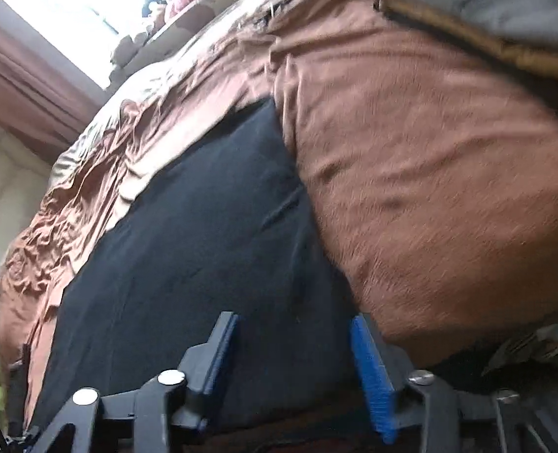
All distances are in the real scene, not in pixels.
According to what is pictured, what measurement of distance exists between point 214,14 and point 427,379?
71.92 inches

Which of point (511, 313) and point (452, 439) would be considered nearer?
point (452, 439)

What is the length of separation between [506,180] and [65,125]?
200.5 centimetres

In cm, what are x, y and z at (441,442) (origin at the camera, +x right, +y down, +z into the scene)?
(3.5, 4.6, 4.8)

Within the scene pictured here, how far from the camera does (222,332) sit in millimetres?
103

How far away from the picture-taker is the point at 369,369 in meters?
0.086

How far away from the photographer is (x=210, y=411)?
0.230 ft

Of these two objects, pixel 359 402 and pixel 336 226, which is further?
pixel 336 226

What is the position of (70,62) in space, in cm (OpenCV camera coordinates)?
(-118.3, -93.8, 128.9)

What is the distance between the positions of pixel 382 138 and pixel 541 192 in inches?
5.44

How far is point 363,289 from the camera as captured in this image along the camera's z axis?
0.182 metres

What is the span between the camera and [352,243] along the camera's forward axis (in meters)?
0.206

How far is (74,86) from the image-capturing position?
1.367 meters

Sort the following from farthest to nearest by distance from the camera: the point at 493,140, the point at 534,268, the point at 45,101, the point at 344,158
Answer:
the point at 45,101
the point at 344,158
the point at 493,140
the point at 534,268

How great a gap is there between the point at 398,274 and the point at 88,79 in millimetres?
1913

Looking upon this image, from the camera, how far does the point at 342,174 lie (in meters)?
0.248

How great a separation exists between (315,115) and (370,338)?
0.856 ft

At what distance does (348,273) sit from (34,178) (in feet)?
6.558

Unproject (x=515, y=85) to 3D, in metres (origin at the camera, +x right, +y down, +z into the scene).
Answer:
(0.182, -0.114, 0.173)

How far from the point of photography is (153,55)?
4.798ft

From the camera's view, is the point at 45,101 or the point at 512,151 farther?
the point at 45,101

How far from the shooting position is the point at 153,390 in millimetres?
70

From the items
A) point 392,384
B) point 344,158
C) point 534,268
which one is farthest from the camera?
point 344,158
